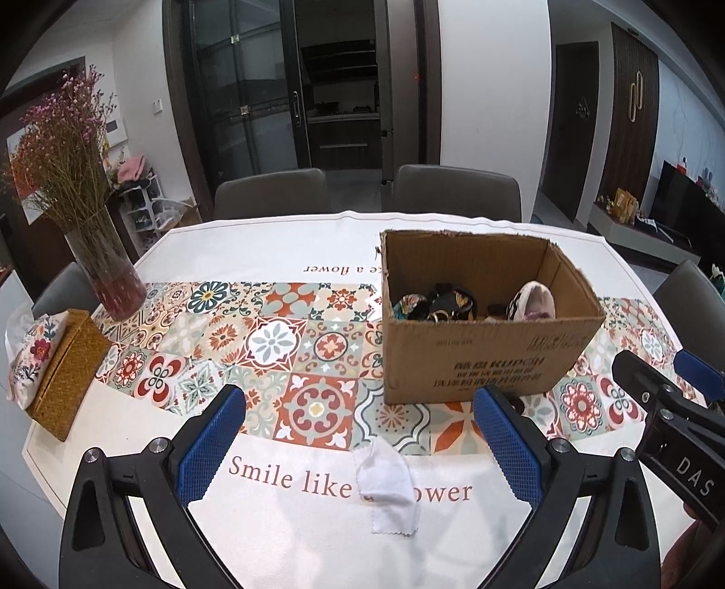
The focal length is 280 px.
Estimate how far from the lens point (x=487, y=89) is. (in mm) 944 mm
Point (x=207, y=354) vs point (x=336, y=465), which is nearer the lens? point (x=336, y=465)
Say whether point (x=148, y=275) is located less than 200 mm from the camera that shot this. nope
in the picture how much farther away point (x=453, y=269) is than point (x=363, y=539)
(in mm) 139 mm
